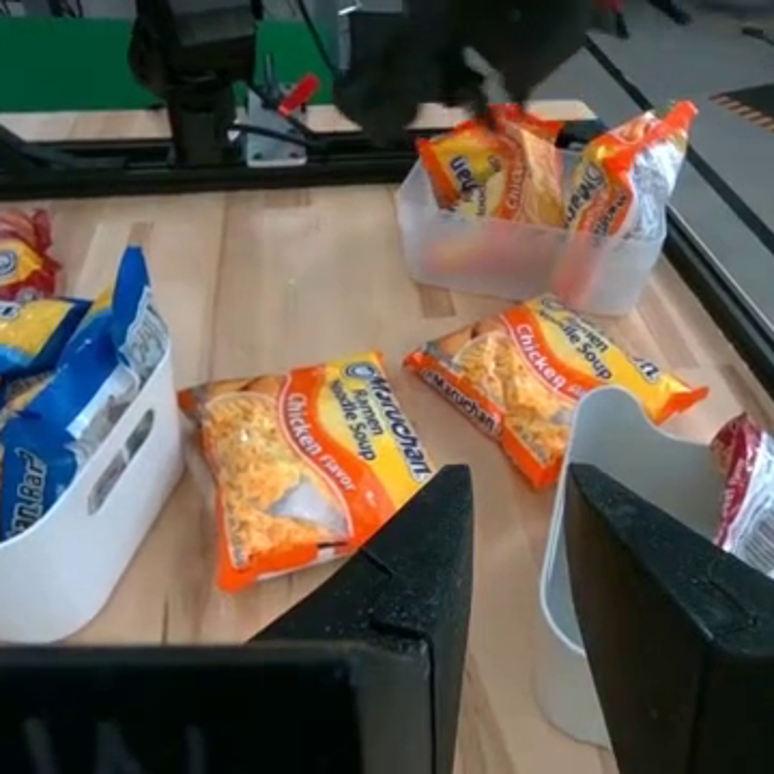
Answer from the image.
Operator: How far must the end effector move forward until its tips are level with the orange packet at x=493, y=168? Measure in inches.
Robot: 17.5
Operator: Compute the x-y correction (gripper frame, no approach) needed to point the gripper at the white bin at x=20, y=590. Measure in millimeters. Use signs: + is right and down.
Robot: [-185, 113]
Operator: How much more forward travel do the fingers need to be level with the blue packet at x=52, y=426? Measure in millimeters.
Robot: 130
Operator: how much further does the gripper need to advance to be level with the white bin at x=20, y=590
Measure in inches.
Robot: 5.1
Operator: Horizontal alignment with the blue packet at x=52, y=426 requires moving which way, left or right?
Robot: left
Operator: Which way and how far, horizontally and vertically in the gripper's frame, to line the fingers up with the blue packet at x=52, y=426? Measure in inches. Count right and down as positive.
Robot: [-6.2, 1.7]
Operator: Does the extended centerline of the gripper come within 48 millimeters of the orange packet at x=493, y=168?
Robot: yes
